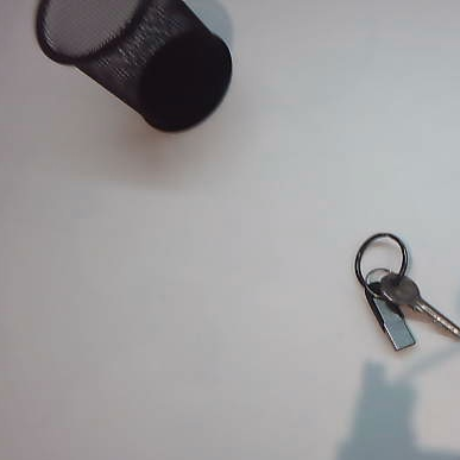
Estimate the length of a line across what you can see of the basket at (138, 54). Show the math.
True size ~ 11.2 cm
Opposite edges: (71, 66), (232, 66)
Apparent size = 232 - 71 = 161 px
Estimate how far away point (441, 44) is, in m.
0.338
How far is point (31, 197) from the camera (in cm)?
45.0
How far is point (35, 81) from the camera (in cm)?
48.3
